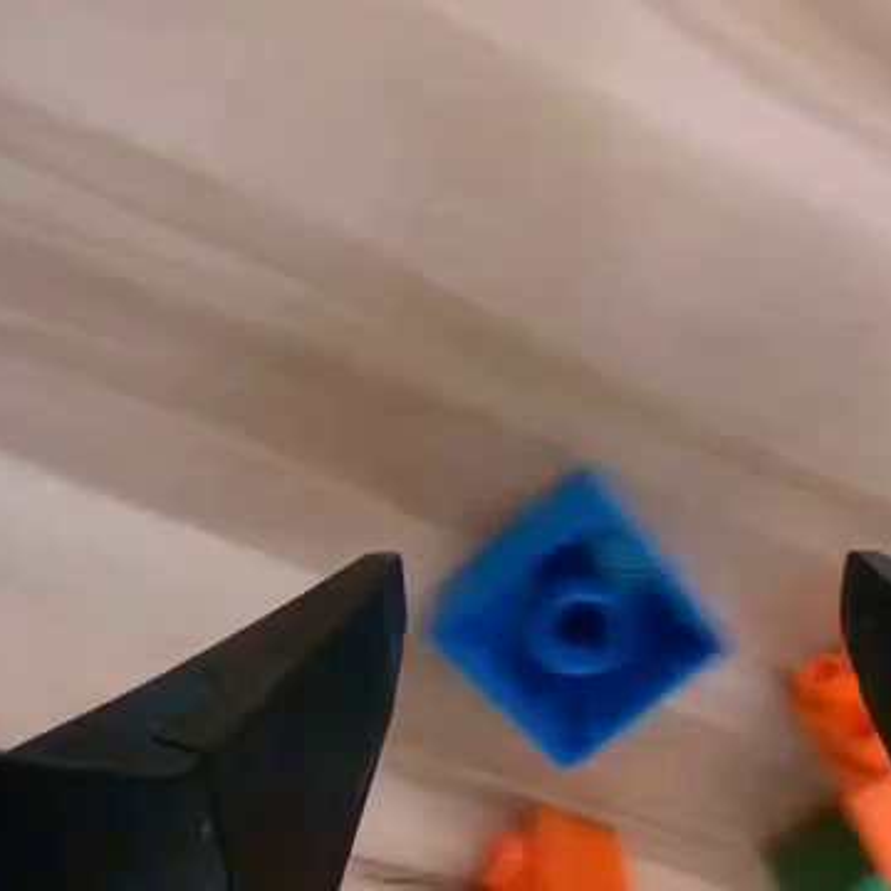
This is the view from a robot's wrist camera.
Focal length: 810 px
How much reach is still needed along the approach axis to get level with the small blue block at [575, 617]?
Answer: About 2.4 cm.
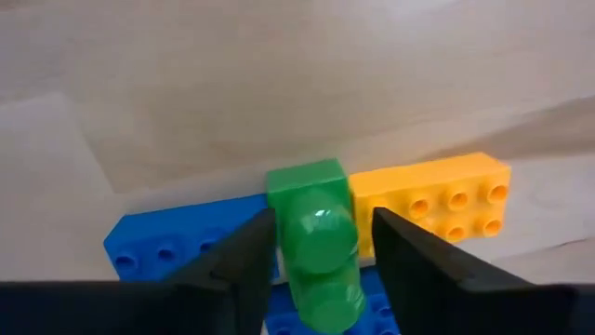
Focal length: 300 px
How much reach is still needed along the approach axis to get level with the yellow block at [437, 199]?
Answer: About 0.9 cm.
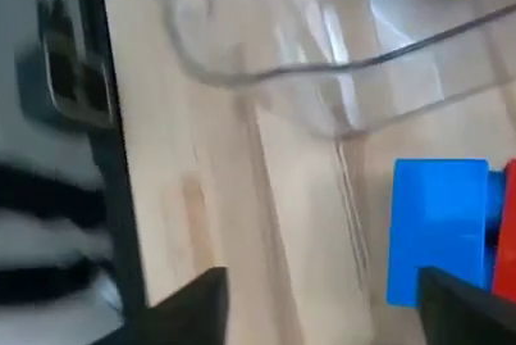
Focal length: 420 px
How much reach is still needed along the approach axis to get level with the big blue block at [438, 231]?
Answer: About 6.6 cm.
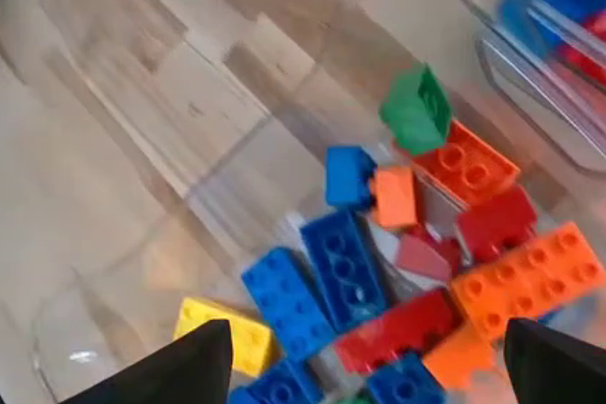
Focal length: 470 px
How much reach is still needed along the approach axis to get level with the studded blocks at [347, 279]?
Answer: About 14.0 cm.
